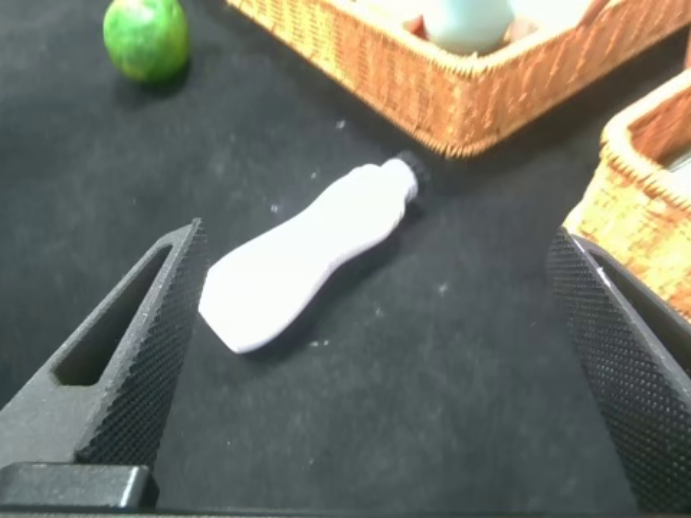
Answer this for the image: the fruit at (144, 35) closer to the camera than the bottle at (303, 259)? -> no
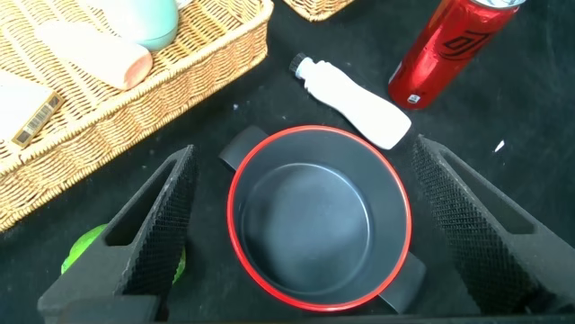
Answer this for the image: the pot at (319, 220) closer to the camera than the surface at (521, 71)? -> yes
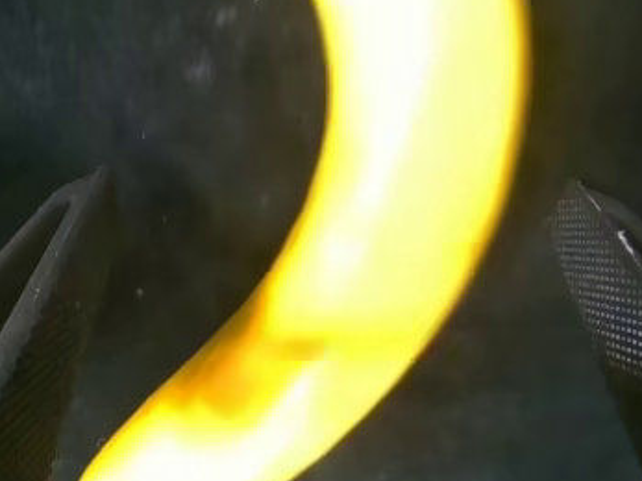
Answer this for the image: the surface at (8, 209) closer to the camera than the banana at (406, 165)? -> no
